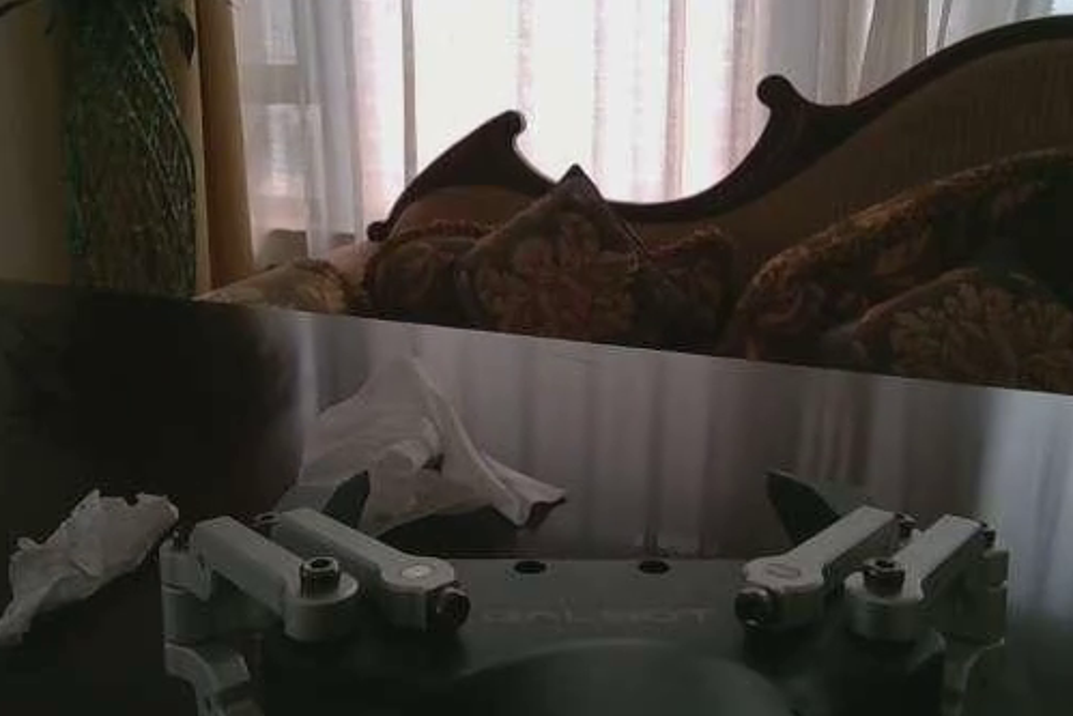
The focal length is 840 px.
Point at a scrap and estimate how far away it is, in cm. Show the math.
Location: (78, 553)
Edges: (56, 531), (96, 592)
Size in the image = √((96 - 56)² + (592 - 531)²) = 73 px
Actual size ≈ 2.4 cm
Distance = focal length × actual size / size in the image = 840 × 2.4 / 73 = 27.6 cm
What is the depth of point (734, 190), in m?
1.683
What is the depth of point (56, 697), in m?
0.225
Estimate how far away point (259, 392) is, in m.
0.448
